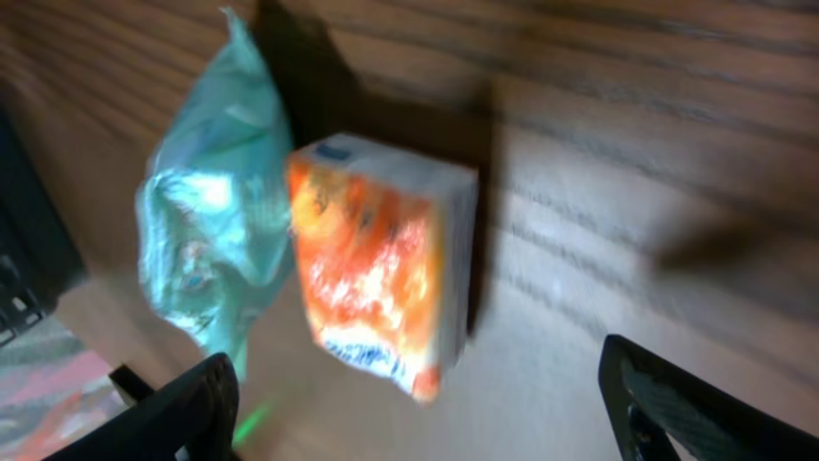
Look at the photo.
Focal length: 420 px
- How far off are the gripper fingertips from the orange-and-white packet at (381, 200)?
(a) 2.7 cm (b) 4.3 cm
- (b) 4.3 cm
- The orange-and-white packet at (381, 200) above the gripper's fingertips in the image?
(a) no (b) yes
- (b) yes
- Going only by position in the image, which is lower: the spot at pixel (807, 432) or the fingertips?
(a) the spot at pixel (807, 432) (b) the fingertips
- (a) the spot at pixel (807, 432)
